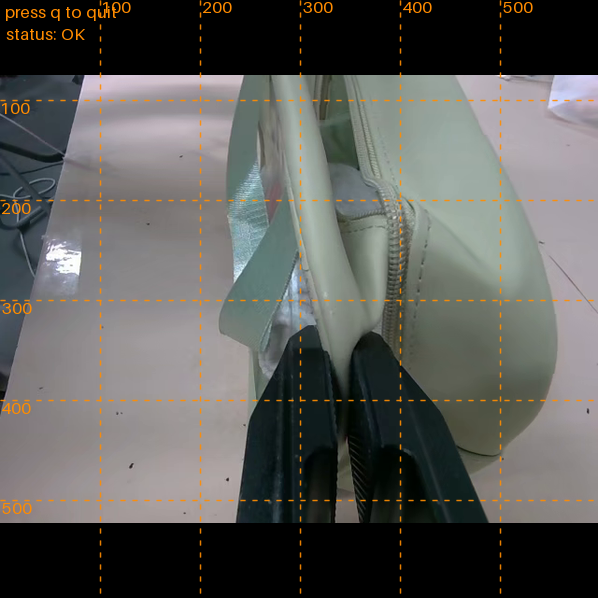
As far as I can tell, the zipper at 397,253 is 9.3 cm from the camera.
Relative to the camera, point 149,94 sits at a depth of 41.3 cm.
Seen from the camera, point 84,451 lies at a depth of 19.2 cm.
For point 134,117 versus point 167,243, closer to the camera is point 167,243.
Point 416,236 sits 9.4 cm from the camera.
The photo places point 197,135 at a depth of 36.8 cm.
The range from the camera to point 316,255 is 7.8 cm.
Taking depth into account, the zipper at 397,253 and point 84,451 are 19.2 cm apart.
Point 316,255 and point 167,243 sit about 22.9 cm from each other.
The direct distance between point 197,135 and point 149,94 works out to 10.5 cm.
